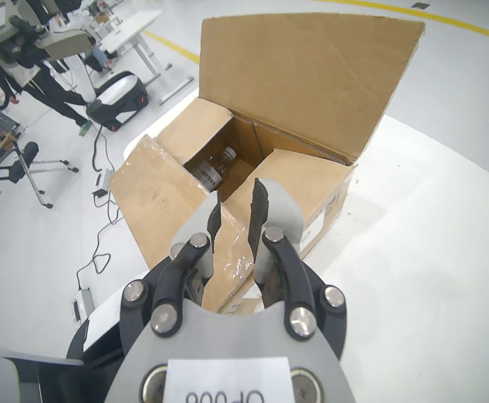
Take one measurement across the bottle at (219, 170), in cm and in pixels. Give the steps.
Real span ≈ 5.9 cm
Endpoints: (209, 157), (226, 178)
Apparent span = √((226 - 209)² + (178 - 157)²) = 27 px
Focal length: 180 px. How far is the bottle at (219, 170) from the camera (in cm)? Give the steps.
Depth = focal length · real span / apparent span = 180 · 5.9 / 27 = 39.3 cm
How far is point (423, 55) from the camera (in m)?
1.068
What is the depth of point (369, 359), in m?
0.219
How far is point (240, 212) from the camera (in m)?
0.239
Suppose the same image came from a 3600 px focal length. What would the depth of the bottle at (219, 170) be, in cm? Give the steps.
Depth = focal length · real span / apparent span = 3600 · 5.9 / 27 = 786.7 cm
